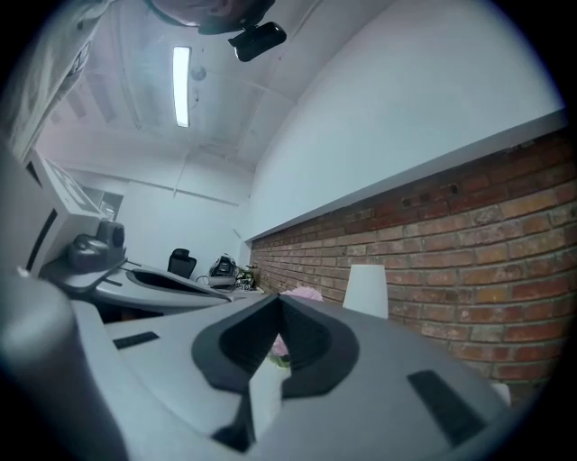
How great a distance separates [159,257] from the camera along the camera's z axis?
1767 millimetres

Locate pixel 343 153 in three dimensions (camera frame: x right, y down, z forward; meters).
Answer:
(0.308, -0.389, 0.600)

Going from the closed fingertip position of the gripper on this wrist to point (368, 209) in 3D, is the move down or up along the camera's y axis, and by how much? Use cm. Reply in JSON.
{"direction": "up", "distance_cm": 15.6}

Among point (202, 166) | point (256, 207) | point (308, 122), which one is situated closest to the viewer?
point (308, 122)

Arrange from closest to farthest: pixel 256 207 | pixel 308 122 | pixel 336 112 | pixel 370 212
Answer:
pixel 370 212
pixel 336 112
pixel 308 122
pixel 256 207

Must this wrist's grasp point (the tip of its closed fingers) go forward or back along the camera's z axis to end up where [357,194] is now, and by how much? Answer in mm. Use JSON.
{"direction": "forward", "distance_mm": 439}

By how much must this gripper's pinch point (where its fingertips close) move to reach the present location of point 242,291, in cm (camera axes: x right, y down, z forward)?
(-43.8, 61.3, 127.3)

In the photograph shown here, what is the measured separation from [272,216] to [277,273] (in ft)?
1.86

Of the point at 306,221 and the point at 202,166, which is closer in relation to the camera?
the point at 306,221

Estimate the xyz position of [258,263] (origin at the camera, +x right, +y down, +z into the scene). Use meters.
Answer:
(-0.354, 0.475, 1.905)

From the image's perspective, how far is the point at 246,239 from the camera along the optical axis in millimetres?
2201

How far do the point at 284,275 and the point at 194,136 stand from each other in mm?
2937

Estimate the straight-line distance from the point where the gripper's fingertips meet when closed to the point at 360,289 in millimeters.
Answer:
379

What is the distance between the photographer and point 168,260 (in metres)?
1.82

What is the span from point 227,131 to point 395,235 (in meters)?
2.77

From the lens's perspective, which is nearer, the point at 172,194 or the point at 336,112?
the point at 336,112

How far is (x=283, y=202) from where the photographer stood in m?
1.16

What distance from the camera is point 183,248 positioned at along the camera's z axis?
6.479 feet

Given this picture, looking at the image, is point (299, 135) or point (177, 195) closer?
point (299, 135)

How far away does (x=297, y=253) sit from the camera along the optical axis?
1087 millimetres

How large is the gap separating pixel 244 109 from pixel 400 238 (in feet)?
7.98

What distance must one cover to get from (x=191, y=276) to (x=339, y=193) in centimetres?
242.4

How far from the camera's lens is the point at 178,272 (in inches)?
67.28

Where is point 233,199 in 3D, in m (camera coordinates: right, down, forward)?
(-0.960, -0.596, 2.500)

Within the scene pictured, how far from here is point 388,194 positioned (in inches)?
20.06

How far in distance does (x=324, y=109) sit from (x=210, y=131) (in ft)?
7.22

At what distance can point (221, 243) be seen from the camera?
7.476ft
